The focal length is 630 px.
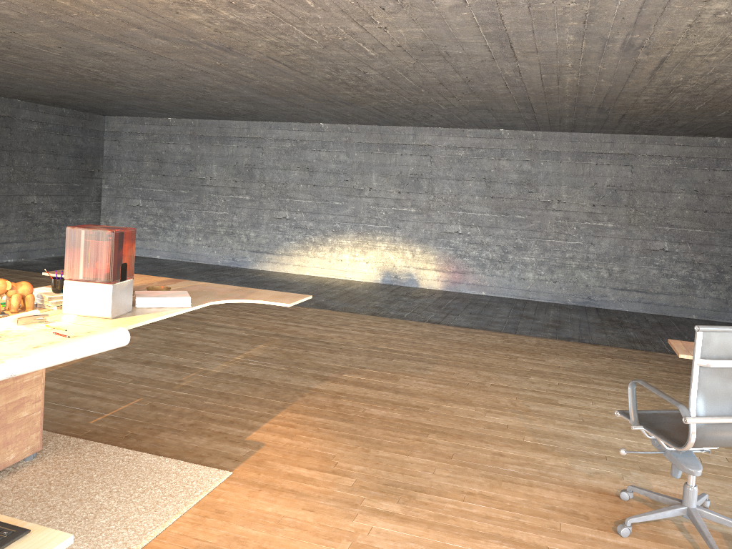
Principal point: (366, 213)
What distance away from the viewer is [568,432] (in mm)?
4089

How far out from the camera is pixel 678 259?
9.09 metres

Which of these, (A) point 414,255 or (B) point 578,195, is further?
(A) point 414,255

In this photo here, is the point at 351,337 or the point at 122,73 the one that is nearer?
the point at 351,337

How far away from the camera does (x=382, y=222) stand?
10.4 m

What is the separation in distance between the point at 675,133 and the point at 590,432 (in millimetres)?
5978

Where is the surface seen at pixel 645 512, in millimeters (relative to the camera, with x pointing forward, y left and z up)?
(3092, -1371, -1465)

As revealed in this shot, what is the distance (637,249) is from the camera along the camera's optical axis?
9.26 m

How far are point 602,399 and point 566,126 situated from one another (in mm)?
4804

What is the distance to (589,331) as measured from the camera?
7.69 meters

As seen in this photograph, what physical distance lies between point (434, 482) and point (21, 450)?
206 cm

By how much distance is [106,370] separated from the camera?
472 cm

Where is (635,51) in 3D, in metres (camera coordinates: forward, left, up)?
(4.19, -1.79, 1.08)

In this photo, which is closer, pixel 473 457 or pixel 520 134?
pixel 473 457

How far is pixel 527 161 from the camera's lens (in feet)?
31.8

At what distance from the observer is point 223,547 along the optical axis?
2.57m

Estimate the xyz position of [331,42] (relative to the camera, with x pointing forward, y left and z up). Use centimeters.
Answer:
(453, 25, 122)

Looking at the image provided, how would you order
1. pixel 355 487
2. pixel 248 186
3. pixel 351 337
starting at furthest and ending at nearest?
pixel 248 186 → pixel 351 337 → pixel 355 487

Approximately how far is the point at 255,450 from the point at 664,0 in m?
3.18

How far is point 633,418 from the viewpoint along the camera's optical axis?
2926mm

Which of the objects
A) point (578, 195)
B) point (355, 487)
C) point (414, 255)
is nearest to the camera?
point (355, 487)

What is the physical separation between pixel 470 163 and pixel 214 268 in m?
4.71

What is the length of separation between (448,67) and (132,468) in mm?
3671
